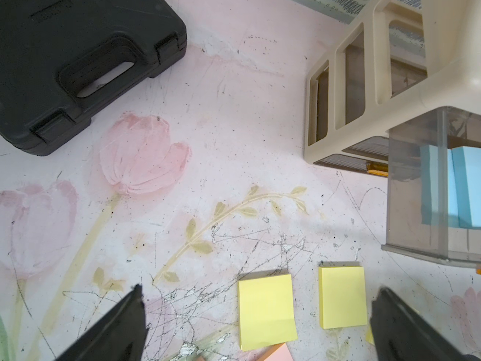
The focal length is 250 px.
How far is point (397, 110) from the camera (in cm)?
23.0
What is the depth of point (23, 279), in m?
0.271
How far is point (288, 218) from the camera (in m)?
0.379
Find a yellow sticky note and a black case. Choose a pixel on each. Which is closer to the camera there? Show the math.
Yellow sticky note: pixel (265, 299), depth ≈ 33.5 cm
Black case: pixel (27, 21), depth ≈ 26.4 cm
Compare the depths: 26.4 < 33.5
Answer: black case
